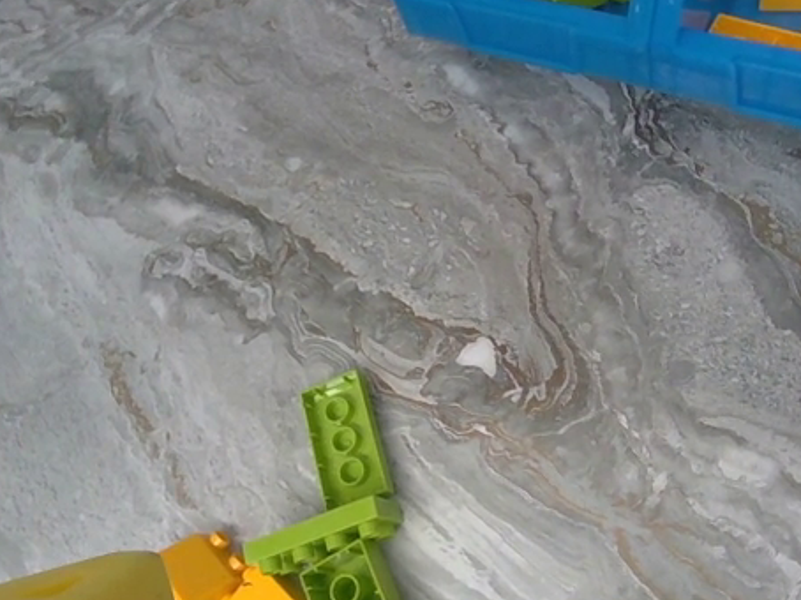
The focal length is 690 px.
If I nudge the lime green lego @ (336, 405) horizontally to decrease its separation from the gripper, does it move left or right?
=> right
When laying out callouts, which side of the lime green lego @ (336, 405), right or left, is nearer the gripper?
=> right
